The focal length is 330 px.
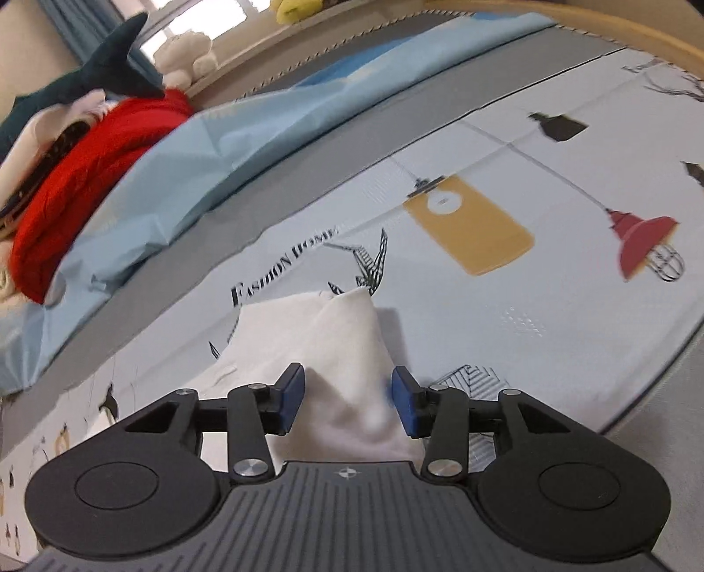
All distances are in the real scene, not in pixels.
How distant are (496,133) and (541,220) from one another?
140 mm

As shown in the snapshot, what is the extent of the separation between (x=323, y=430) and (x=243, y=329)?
16.7 centimetres

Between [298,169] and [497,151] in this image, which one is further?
[298,169]

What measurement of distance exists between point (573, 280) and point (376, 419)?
0.153 metres

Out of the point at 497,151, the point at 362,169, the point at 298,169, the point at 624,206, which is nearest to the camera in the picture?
the point at 624,206

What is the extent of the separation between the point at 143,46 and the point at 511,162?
1931mm

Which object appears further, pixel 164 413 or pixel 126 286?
pixel 126 286

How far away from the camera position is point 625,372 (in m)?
0.134

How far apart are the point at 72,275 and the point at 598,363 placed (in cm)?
82.0

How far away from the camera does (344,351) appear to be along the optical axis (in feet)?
0.533

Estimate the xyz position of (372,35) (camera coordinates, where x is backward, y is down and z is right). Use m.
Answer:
(-0.791, -0.801, 0.071)

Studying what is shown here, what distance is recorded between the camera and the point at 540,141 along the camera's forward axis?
0.261 metres

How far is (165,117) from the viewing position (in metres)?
0.525

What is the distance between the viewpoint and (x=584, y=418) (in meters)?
0.134

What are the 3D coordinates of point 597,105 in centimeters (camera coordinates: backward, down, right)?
(-25.5, -22.0, 29.0)

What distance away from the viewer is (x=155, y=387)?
0.299 m

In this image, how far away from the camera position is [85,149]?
0.452 meters

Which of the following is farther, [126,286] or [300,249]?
[126,286]

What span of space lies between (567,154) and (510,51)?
351 millimetres

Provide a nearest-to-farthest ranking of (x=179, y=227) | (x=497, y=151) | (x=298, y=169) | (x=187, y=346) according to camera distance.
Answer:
(x=497, y=151), (x=187, y=346), (x=298, y=169), (x=179, y=227)

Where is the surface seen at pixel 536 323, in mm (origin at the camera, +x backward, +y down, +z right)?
(-177, 18, 114)

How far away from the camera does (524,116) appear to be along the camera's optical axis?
293 millimetres

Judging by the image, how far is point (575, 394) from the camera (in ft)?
0.473
